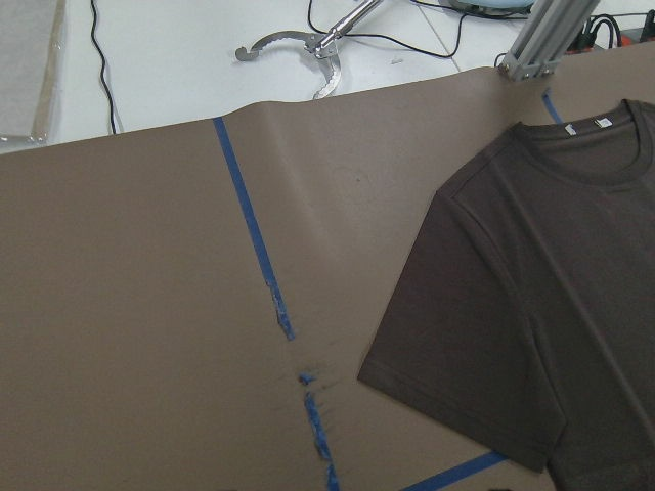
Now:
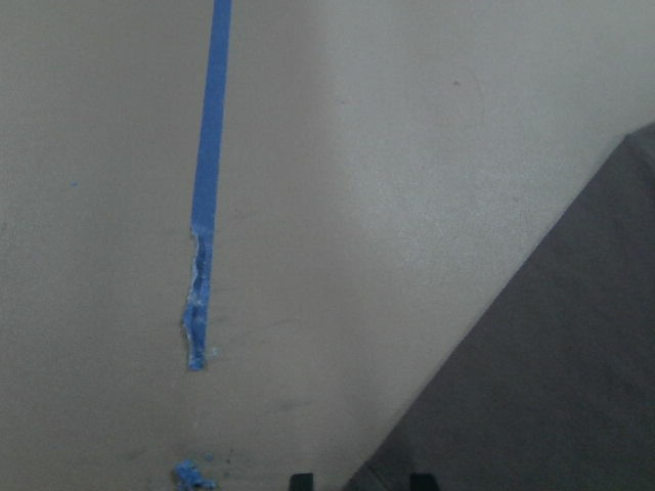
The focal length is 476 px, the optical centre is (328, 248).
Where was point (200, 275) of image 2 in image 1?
[278, 301]
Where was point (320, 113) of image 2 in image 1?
[302, 211]
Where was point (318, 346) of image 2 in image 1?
[336, 317]
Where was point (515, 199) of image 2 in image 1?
[397, 234]
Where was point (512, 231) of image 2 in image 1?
[399, 249]
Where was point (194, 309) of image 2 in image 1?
[282, 316]
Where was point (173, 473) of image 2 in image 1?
[299, 378]
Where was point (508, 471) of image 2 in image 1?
[418, 343]
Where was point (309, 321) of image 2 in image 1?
[329, 308]
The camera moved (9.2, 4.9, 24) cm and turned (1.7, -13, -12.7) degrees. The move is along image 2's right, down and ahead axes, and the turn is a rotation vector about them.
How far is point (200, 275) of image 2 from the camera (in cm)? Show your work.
Same point in image 1: (278, 301)
Lens distortion: small
Without the rotation = (278, 301) rotated by (-1.7, 13, 12.7) degrees = (374, 315)
Shift in x = 374 - 200 = 174 px
Pixels from centre = 374 - 328 = 46 px
Depth = (focal length · move right - pixels from centre · move ahead) / shift = (476 · 9.2 - 46 · 24) / 174 = (4379.2 - 1104) / 174 = 3275.2 / 174 = 18.8 cm
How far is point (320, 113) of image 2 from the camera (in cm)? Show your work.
Same point in image 1: (302, 211)
Lens distortion: small
Without the rotation = (302, 211) rotated by (-1.7, 13, 12.7) degrees = (417, 232)
Shift in y = 232 - 113 = 119 px
Pixels from centre = 232 - 248 = -16 px
Depth = (focal length · move down - pixels from centre · move ahead) / shift = (476 · 4.9 - (-16) · 24) / 119 = (2332.4 - (-384)) / 119 = 2716.4 / 119 = 22.8 cm
